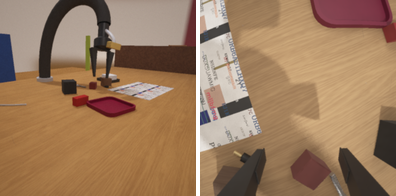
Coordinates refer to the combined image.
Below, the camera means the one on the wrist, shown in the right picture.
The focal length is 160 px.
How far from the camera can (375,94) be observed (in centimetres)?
20.0

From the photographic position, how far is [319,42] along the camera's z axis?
186 mm

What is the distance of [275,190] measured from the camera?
0.19 m

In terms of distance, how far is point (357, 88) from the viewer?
0.20 metres

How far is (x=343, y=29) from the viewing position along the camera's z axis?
7.46 inches

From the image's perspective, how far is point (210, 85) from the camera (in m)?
0.17

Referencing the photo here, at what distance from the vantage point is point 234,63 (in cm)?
17.2

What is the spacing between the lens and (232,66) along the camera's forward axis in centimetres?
17.2

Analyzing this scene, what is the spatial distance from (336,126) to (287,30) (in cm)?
13.2

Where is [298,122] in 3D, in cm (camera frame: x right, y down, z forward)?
(0.1, 2.8, 18.6)

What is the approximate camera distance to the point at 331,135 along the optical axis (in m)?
0.19

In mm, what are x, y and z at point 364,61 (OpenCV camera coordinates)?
(88, -49, 196)

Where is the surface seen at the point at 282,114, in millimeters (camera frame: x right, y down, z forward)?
(-18, 19, 183)
